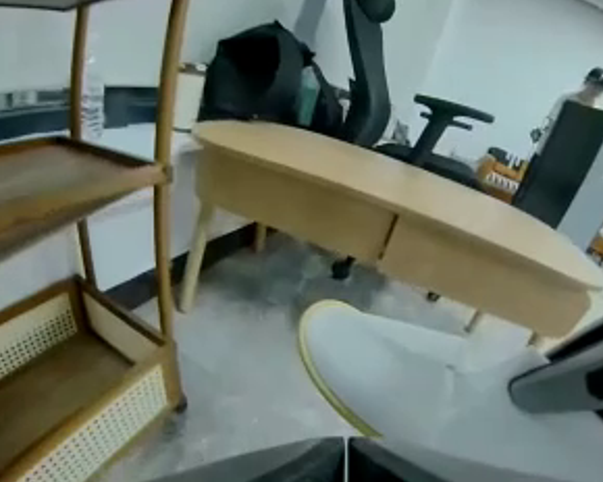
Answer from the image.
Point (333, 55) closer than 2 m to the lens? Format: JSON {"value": true}
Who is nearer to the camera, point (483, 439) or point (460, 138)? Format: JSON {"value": "point (483, 439)"}
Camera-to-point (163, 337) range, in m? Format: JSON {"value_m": 0.465}
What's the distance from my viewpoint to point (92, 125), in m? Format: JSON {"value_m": 0.595}
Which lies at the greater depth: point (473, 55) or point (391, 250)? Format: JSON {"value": "point (473, 55)"}
